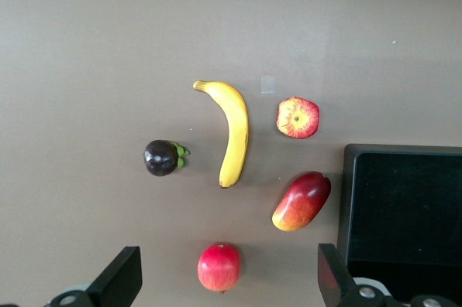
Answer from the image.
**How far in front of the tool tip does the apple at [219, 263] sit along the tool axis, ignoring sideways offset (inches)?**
Approx. 13.2 inches.

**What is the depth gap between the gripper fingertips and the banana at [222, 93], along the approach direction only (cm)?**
Looks like 34.1 centimetres.

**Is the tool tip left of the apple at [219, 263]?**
No

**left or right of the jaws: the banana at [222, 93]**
Left, that's it.

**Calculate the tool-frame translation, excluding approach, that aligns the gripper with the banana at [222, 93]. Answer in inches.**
Go 1.4 inches left and 4.2 inches up.

